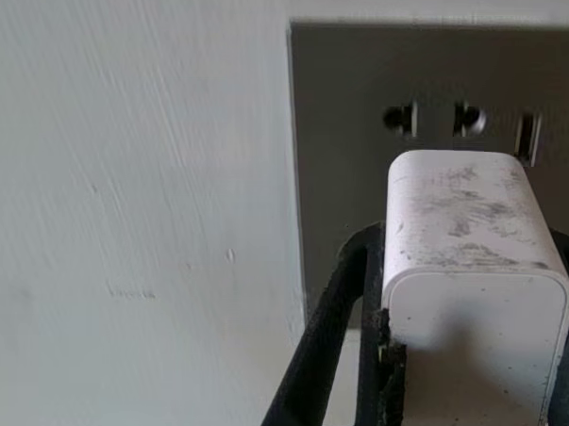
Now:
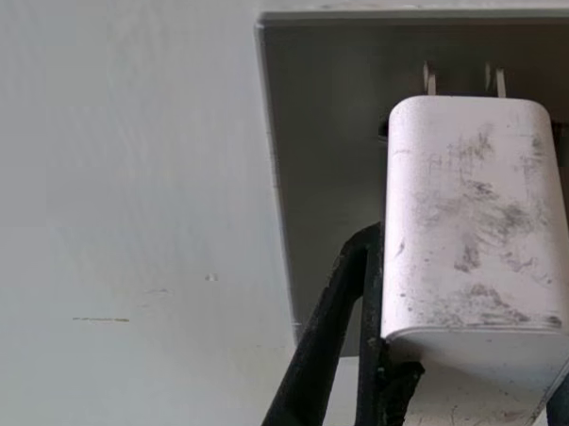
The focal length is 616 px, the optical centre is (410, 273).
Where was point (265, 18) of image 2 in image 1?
[292, 25]
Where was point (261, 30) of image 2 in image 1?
[290, 35]
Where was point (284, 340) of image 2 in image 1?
[292, 316]
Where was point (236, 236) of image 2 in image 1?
[254, 216]
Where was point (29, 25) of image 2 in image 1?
[99, 27]
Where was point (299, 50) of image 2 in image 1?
[320, 52]
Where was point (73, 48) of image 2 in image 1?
[132, 47]
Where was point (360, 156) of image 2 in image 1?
[366, 142]
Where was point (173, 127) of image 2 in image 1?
[208, 117]
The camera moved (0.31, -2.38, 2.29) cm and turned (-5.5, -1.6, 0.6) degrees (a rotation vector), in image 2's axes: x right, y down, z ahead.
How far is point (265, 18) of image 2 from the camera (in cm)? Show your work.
In image 1: (292, 25)
Lens distortion: small
Without the rotation = (292, 25) rotated by (5.5, 1.6, -0.6) degrees = (302, -44)
Parallax in y = -44 - 18 = -62 px
Pixels from centre = -44 - 273 = -317 px
Depth = (focal length × move down - pixels from centre × move ahead) / parallax = (616 × (-2.38) - (-317) × 2.29) / (-62) = (-1466.08 - (-725.93)) / (-62) = -740.15 / (-62) = 11.9 cm
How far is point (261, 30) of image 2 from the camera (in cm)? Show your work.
In image 1: (290, 35)
Lens distortion: small
Without the rotation = (290, 35) rotated by (5.5, 1.6, -0.6) degrees = (300, -33)
Parallax in y = -33 - 30 = -63 px
Pixels from centre = -33 - 273 = -306 px
Depth = (focal length × move down - pixels from centre × move ahead) / parallax = (616 × (-2.38) - (-306) × 2.29) / (-63) = (-1466.08 - (-700.74)) / (-63) = -765.34 / (-63) = 12.1 cm
